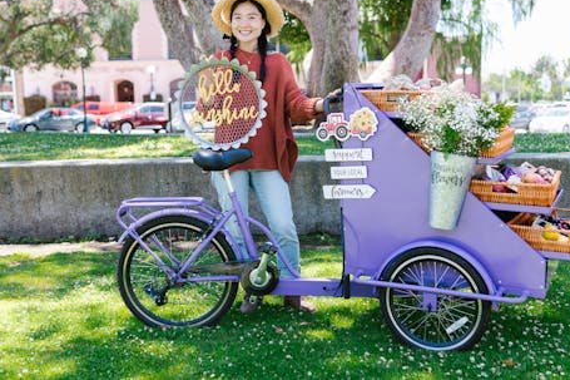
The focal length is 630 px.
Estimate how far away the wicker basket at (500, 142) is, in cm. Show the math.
Edge pixels: (514, 128), (486, 158)
Real span ≈ 22.4 cm
Span in pixels = √((514 - 486)² + (158 - 128)²) = 41 px
Depth = focal length · real span / span in pixels = 630 · 22.4 / 41 = 344.2 cm
